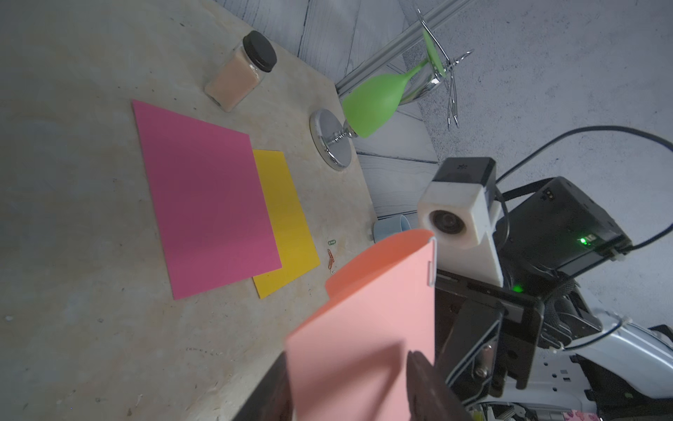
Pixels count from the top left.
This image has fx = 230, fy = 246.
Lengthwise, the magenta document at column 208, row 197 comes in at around twenty centimetres.
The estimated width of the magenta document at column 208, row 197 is fourteen centimetres.
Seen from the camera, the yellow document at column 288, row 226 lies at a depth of forty centimetres.
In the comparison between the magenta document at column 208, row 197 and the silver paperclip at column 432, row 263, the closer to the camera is the silver paperclip.
